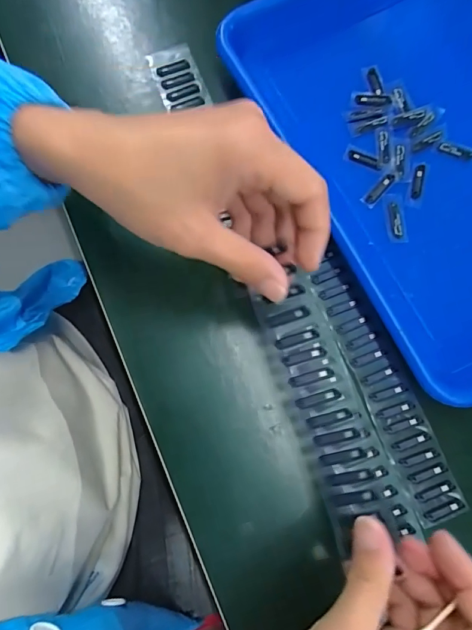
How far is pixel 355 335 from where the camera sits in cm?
29.7

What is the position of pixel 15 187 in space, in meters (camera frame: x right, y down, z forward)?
(-0.124, -0.071, 0.227)

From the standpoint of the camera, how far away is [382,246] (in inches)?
12.03

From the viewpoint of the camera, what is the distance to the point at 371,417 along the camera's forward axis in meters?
0.284

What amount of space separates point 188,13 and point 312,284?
265 mm

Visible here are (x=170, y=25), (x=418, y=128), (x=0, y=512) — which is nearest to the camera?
(x=0, y=512)

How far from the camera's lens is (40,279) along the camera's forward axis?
0.446 m

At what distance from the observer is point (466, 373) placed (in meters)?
0.271

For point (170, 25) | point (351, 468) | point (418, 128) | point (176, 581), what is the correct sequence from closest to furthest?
point (351, 468)
point (418, 128)
point (170, 25)
point (176, 581)

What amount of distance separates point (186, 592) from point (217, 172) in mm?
456

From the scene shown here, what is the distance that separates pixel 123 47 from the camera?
0.349 metres

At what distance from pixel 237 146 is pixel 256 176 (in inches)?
0.66

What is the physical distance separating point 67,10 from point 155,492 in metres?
0.488

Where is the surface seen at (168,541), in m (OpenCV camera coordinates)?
(-0.076, 0.254, 0.446)

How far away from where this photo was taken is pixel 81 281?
47.2 cm

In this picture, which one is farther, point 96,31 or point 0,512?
point 96,31

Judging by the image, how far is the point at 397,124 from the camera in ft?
1.077

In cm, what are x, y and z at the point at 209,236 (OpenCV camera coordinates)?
(-1.4, -3.9, 20.6)

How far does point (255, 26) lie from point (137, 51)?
0.101m

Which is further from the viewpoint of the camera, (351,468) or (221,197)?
(351,468)

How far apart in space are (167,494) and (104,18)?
18.83 inches

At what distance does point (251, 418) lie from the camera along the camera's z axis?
282 mm

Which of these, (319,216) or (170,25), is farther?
(170,25)
